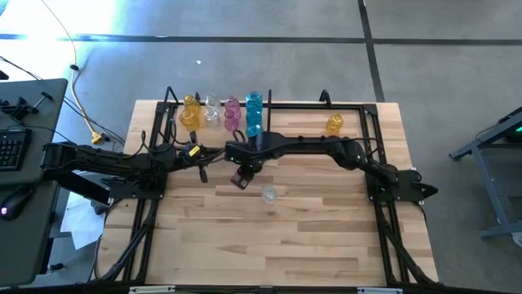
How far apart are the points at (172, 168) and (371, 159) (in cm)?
64.9
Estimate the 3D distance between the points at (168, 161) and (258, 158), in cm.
28.7
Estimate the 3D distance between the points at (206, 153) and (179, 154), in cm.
9.4
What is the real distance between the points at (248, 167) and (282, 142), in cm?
18.7
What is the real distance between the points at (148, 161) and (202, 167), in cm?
17.4
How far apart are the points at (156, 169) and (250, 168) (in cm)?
30.0
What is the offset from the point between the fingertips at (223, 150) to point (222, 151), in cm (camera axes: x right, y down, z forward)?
-0.2, 0.3, -0.7
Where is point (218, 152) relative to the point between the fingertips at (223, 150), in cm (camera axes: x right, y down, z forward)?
-1.3, 0.6, -1.2
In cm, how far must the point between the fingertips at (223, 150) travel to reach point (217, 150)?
2.2
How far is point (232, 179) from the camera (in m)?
0.838
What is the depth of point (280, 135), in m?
0.725
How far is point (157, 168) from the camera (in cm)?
83.1
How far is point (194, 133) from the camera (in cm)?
90.2
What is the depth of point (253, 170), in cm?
85.3
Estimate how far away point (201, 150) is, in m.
0.901
